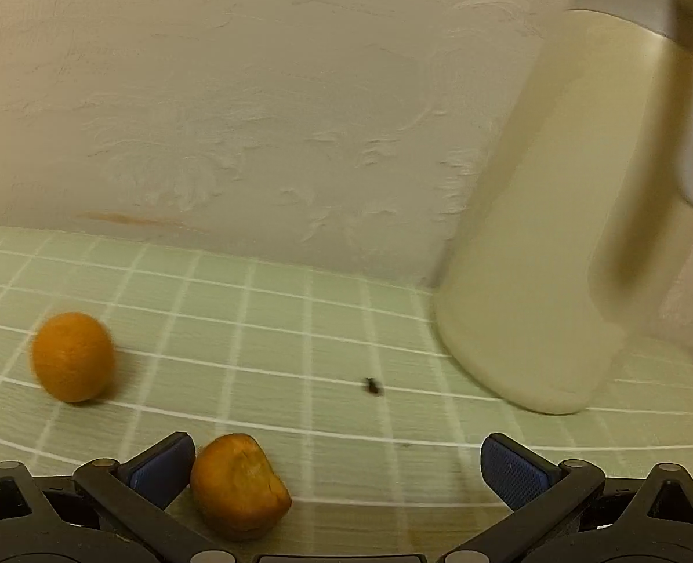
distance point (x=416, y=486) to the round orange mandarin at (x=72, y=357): 154 mm.
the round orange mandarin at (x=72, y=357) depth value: 148 mm.
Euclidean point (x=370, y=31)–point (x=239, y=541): 280 mm.
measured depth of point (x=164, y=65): 244 mm.
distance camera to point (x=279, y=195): 300 mm.
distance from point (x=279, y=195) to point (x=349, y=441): 183 mm.
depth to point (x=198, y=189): 292 mm.
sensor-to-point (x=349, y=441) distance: 182 mm.
